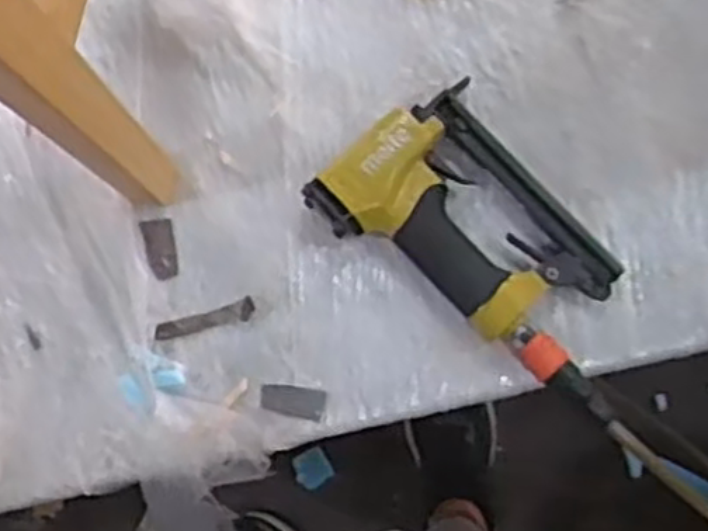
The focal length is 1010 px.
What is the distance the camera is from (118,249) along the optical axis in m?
0.73

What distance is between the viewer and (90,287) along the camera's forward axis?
72.7 cm

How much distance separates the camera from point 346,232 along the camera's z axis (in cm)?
71.3

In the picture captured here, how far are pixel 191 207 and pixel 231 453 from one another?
0.590ft

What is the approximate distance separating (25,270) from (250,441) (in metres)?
0.21

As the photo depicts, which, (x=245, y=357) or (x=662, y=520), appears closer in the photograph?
(x=245, y=357)

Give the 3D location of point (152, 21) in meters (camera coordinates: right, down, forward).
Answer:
(-0.151, -0.183, 0.755)

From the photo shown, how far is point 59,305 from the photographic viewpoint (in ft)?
2.39

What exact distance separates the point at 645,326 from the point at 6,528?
91.8 centimetres

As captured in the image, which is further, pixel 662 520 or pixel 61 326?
pixel 662 520

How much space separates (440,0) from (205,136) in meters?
0.20

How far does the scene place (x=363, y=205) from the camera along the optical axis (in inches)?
27.43

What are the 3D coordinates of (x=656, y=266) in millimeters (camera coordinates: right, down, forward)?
(215, 0, 719)

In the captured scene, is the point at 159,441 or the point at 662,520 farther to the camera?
the point at 662,520

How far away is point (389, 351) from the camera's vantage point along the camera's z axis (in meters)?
0.71

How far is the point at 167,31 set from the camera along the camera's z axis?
750mm

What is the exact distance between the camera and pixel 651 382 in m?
1.51

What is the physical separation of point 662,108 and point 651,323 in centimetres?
15.4

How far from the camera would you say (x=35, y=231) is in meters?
0.74

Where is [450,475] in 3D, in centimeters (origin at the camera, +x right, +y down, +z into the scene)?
(11.6, 25.3, 122.2)

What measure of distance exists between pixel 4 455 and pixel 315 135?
32.0 centimetres
